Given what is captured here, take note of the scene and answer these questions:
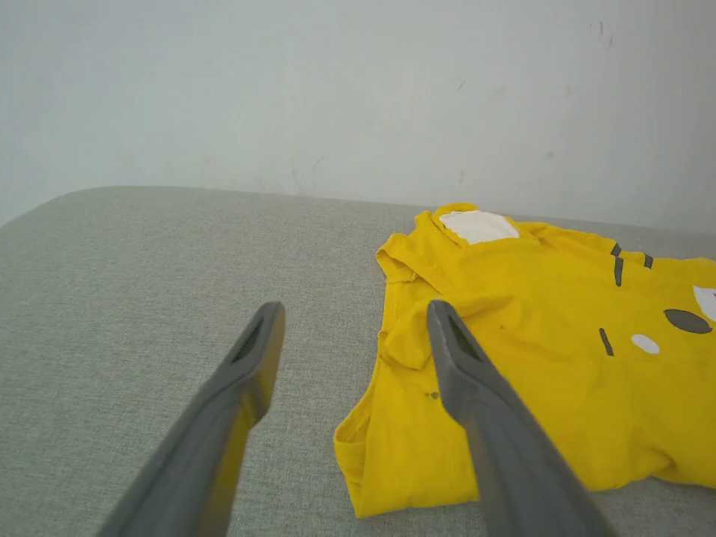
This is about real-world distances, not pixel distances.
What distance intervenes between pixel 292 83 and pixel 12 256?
1.274 feet

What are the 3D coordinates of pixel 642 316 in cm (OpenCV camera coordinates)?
(21.2, 3.6, 26.4)

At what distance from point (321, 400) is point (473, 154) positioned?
47.2 cm

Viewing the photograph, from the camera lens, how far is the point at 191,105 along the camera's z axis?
1.830ft

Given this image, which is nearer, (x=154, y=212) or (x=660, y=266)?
(x=660, y=266)

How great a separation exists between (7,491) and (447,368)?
0.219m

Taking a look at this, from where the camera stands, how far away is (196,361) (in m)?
0.227

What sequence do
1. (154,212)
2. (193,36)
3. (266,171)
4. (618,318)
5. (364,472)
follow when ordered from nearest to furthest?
(364,472)
(618,318)
(154,212)
(193,36)
(266,171)

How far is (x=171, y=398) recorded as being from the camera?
0.206 m

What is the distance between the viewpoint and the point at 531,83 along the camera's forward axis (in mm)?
490

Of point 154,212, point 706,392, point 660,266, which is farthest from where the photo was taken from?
point 154,212

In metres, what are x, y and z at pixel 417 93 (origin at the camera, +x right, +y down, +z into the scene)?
(0.084, -0.249, 0.512)

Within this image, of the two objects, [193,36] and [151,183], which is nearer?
[193,36]

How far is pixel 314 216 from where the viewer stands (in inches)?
15.99

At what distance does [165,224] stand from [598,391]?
0.393 m

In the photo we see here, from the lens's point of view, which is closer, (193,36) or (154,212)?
(154,212)

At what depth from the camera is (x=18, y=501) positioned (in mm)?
166

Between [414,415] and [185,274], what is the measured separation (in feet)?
0.704

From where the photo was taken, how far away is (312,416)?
0.199m

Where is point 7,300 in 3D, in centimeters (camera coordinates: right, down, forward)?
(-26.3, 2.4, 27.4)

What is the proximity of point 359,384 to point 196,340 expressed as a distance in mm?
110

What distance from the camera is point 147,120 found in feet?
1.893

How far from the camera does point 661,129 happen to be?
507 mm
